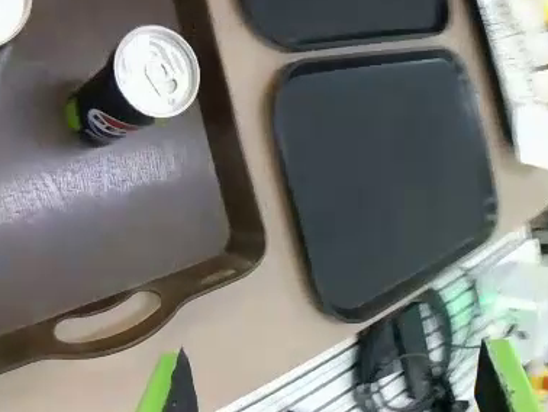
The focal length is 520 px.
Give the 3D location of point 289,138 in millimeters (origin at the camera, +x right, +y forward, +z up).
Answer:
(14, 479, 62)

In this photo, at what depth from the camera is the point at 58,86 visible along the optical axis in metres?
0.354

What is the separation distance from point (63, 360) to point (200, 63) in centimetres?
25.4

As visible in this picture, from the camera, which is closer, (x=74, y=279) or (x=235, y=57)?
(x=74, y=279)

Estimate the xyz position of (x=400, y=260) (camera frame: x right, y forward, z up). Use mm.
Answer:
(140, 566, -61)

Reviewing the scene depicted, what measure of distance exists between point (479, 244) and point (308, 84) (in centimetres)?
33.8

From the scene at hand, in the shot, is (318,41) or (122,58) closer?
(122,58)

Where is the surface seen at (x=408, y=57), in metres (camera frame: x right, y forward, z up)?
(0.158, 0.594, 0.179)

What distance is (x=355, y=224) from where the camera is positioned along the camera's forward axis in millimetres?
525

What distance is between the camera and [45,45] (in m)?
0.348

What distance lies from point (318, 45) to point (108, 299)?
31.2 centimetres

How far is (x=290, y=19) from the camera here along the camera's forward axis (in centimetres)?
48.8

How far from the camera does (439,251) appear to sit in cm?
61.1

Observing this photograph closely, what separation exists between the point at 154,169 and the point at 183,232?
0.182 feet

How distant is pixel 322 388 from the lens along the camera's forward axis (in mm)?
683

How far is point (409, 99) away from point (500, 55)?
0.608 feet

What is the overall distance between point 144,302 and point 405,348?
51.1 centimetres

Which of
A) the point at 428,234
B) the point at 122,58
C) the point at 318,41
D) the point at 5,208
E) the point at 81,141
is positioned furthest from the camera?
the point at 428,234

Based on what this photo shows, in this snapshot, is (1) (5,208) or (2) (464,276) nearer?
(1) (5,208)

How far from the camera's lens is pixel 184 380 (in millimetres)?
128

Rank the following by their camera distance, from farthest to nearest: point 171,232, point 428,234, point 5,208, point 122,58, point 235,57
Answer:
point 428,234
point 235,57
point 171,232
point 5,208
point 122,58

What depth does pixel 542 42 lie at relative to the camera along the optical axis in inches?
29.33

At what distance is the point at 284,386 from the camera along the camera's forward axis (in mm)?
650
